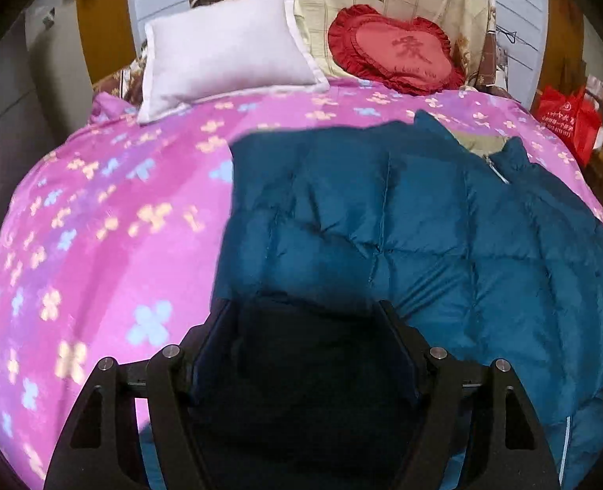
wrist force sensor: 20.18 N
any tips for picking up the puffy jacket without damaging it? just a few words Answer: pinch a fold gently, avoid the zip
Camera distance of the red ruffled heart cushion near (x=397, y=55)? Answer: 502 mm.
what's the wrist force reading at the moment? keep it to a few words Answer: 20.18 N
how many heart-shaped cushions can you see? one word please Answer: one
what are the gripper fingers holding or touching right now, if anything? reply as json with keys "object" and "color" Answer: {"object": "quilted jacket", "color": "teal-blue"}
